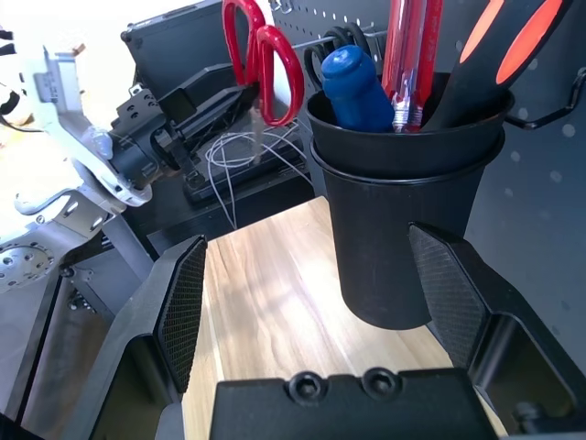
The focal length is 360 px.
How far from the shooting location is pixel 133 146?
0.25 metres

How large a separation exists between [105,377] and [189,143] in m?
0.22

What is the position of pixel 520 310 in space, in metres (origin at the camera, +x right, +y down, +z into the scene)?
(0.052, 0.020, 0.079)

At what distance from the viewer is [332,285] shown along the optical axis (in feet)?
1.57

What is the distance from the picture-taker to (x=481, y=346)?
8.5 cm

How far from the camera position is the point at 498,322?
0.08 meters

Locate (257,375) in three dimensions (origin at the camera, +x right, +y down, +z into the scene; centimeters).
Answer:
(-3.4, 17.4, 40.0)

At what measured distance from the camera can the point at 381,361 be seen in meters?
0.38

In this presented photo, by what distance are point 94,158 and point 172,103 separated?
0.263 ft

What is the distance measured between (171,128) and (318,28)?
0.27 m

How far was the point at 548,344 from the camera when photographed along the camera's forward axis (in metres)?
0.07

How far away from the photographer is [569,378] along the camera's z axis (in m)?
0.07

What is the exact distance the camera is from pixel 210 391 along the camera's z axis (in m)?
0.39

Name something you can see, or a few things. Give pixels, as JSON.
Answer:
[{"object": "blue screwdriver", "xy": [352, 87]}]
